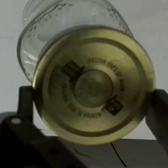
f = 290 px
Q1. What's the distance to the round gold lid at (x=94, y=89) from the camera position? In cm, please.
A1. 16.1 centimetres or so.

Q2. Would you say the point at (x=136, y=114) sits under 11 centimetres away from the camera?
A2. no

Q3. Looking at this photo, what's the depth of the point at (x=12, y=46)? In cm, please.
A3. About 33.9 centimetres from the camera.

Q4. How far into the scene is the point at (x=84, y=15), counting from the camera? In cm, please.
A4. The point at (x=84, y=15) sits about 18.8 centimetres away.

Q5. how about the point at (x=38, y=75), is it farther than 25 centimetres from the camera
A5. no

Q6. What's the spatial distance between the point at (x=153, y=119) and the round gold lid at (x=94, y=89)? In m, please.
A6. About 0.039 metres.

